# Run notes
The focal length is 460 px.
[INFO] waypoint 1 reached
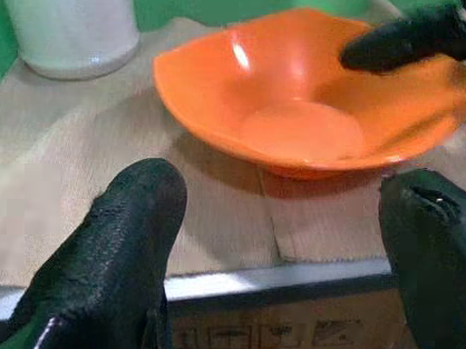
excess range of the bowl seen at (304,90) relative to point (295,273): 111 millimetres
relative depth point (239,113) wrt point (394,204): 250 millimetres
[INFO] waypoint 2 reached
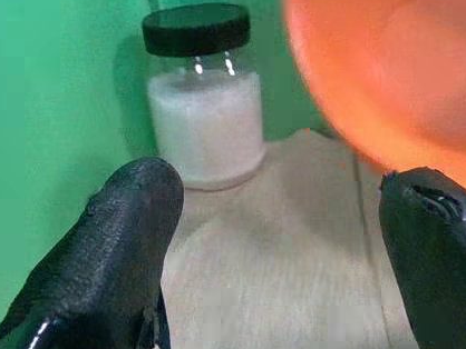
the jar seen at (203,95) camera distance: 390 millimetres
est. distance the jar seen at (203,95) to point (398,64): 173 millimetres
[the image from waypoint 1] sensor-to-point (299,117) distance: 344 millimetres
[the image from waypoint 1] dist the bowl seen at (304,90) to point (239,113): 58 millimetres
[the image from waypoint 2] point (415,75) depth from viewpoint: 273 millimetres
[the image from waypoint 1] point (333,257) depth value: 253 millimetres
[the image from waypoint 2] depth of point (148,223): 82 millimetres
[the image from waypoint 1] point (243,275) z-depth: 249 millimetres
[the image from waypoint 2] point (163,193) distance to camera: 94 millimetres
